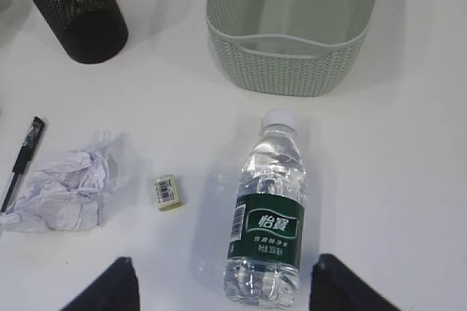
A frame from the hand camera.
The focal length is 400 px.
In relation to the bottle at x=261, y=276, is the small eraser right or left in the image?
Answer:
left
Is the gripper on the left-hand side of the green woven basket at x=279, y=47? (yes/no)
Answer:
yes
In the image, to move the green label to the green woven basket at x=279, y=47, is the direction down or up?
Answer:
up
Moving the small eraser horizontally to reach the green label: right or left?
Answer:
right
